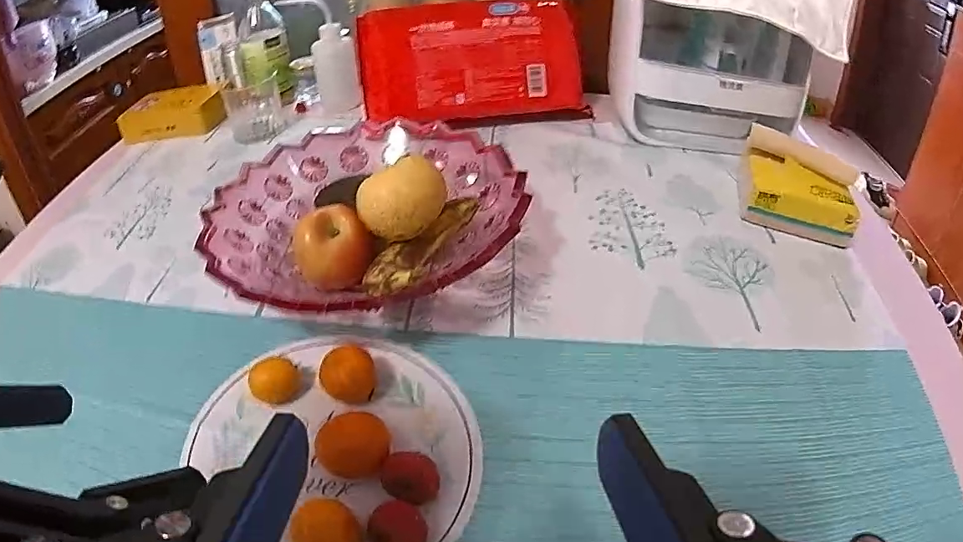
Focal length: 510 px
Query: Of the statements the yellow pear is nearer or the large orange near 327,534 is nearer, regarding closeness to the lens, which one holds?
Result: the large orange is nearer
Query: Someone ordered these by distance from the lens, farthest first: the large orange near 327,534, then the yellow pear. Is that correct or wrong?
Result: wrong
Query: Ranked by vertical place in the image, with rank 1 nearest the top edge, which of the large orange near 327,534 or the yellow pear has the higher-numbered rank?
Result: the large orange
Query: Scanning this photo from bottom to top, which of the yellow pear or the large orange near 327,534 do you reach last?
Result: the yellow pear
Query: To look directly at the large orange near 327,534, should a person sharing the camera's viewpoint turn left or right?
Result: left
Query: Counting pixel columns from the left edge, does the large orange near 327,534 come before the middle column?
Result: yes
